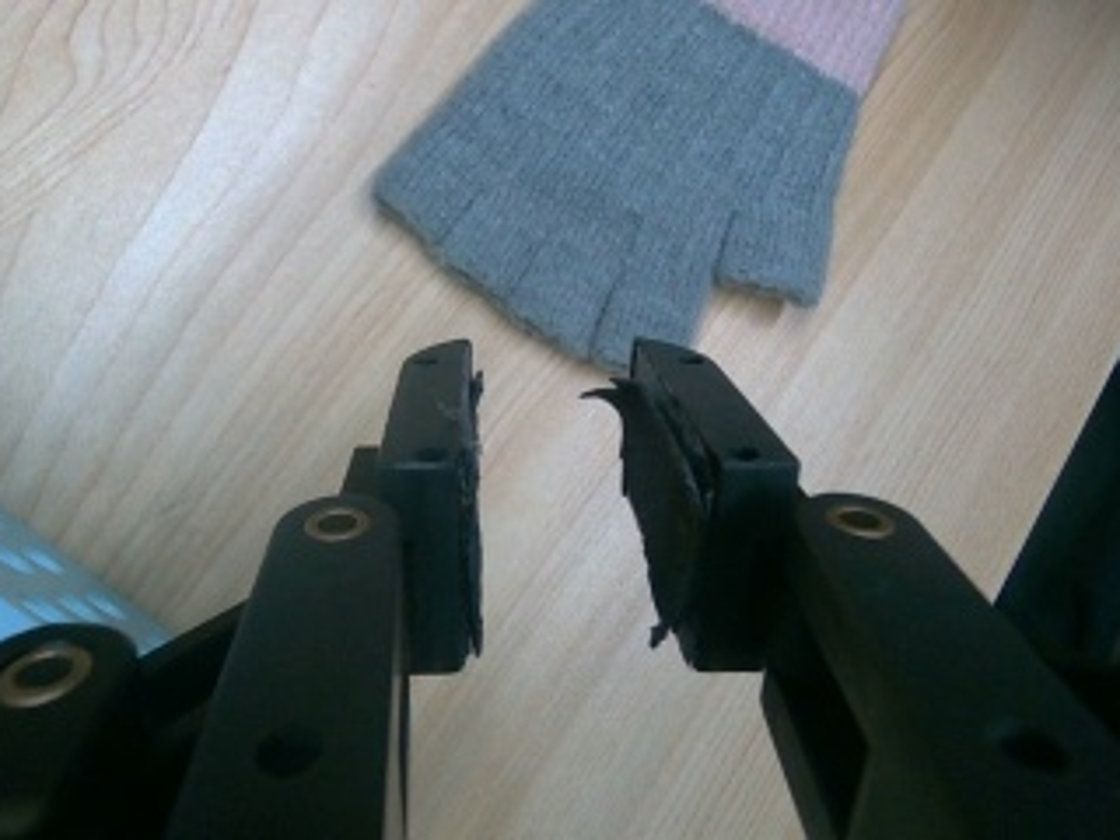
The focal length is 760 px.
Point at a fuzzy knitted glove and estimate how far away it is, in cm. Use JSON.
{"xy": [617, 173], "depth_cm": 19.9}
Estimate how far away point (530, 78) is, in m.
0.198
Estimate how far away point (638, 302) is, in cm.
19.4
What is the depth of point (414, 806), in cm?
17.3
